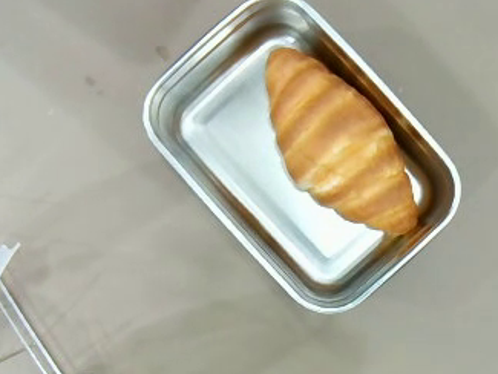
Q1. Is the bread at (336, 143) more than 10cm in width? Write 1 for yes and 0 for no.
A1. 0

Q2. What's the 3D distance the container at (207, 109) to the bread at (336, 143)?
A2. 10.3cm

Q3. Find the depth of the bread at (336, 143).
A3. 33.5cm

Q4. What is the length of the bread at (336, 143) at its widest or tallest, whichever is longer?
A4. 12.8cm

